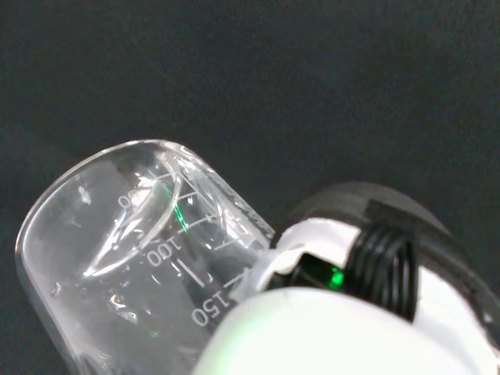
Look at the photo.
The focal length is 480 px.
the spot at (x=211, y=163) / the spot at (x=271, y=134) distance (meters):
0.037
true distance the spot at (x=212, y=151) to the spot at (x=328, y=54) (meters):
0.079
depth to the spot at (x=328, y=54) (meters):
0.238
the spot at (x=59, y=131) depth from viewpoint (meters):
0.274
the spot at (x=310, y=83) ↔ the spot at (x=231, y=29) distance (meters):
0.049
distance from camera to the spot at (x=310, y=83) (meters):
0.243
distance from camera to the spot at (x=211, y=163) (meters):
0.262
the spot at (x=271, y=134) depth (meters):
0.252
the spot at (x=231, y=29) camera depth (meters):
0.244
